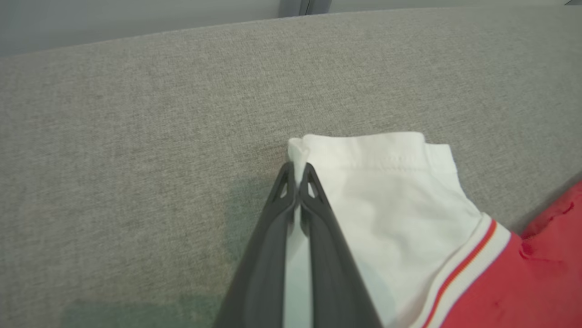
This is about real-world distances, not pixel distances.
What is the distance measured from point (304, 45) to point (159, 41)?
9.3 centimetres

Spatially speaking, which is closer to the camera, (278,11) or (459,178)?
(459,178)

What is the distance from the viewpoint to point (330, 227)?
0.07 metres

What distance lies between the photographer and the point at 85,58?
0.408ft

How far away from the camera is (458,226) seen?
0.11 m

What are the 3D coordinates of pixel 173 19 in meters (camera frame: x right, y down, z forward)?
(-0.214, -0.249, 0.390)

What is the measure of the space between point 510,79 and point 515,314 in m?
0.17

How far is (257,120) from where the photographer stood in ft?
0.40

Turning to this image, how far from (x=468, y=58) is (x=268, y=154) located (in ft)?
0.59

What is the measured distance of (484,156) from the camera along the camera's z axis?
140 mm

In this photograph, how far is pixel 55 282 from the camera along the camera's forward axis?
8.6 cm

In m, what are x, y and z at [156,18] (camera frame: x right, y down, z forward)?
(-0.238, -0.243, 0.376)

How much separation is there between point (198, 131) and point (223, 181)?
3.1 cm

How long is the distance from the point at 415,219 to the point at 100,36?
538mm

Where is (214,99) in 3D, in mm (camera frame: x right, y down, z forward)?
(-43, -32, 123)

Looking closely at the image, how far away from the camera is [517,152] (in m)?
0.15

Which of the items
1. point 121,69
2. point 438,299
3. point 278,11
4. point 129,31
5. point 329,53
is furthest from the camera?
point 278,11

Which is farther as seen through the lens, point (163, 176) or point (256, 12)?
point (256, 12)

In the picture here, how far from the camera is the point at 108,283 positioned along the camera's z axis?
0.09 metres

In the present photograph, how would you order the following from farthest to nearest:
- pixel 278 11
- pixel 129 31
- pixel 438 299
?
pixel 278 11
pixel 129 31
pixel 438 299

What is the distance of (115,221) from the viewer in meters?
0.10

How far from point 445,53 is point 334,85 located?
0.340 ft

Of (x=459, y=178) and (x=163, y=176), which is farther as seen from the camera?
(x=459, y=178)
